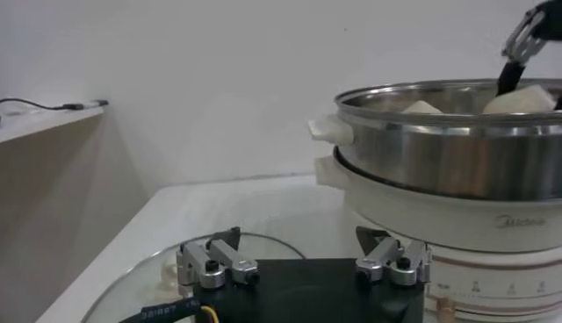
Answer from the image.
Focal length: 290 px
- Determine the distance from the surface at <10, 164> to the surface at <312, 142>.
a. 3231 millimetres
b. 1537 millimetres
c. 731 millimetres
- c
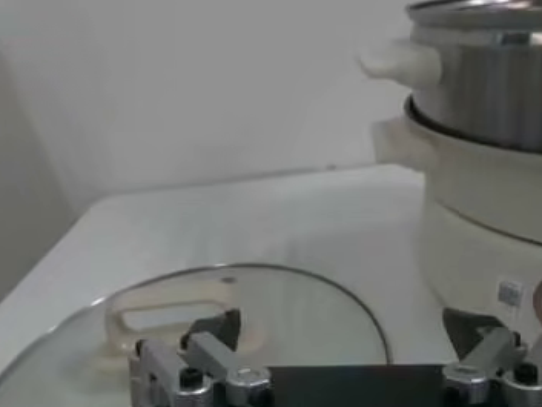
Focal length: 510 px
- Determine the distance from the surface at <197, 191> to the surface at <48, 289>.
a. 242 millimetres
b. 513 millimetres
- a
